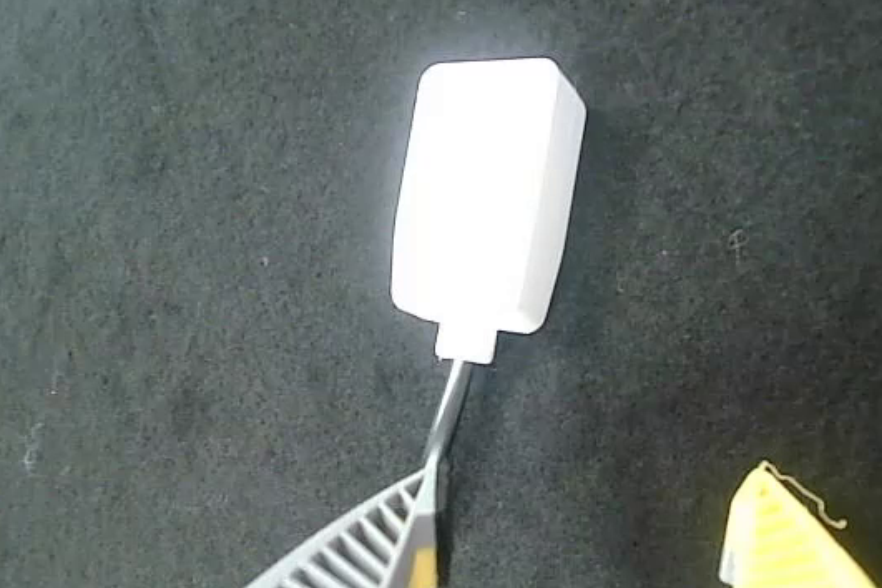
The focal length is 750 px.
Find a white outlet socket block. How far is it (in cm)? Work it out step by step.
Location: (489, 190)
Edges: (458, 359), (508, 61)
Size in pixels = √((508 - 458)² + (359 - 61)²) = 302 px
True size ≈ 5.8 cm
Depth = focal length × true size / size in pixels = 750 × 5.8 / 302 = 14.4 cm
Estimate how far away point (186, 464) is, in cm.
18.9
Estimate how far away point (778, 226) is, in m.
0.14
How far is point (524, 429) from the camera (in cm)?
15.4
